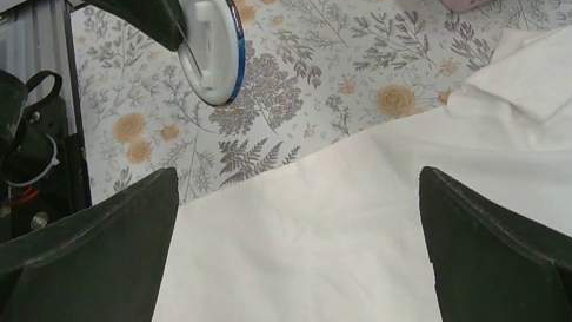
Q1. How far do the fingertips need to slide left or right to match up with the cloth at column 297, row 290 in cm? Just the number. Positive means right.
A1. -0.3

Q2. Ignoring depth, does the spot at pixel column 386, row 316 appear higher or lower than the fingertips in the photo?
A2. lower

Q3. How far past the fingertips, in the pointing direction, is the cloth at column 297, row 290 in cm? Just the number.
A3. 6.0

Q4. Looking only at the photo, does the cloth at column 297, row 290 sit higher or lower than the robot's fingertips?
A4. lower

